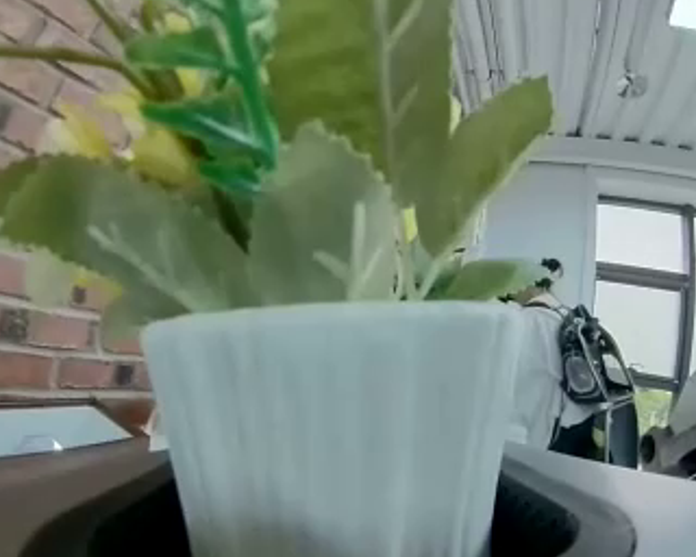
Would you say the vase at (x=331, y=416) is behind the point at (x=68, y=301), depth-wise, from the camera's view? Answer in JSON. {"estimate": false}
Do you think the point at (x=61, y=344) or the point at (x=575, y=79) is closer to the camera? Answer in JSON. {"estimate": "point at (x=61, y=344)"}
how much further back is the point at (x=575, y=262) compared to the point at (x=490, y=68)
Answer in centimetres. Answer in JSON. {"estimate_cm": 62.0}
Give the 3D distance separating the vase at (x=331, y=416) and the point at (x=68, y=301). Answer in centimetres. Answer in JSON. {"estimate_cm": 49.5}
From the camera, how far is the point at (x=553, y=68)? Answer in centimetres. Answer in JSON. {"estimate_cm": 181.1}
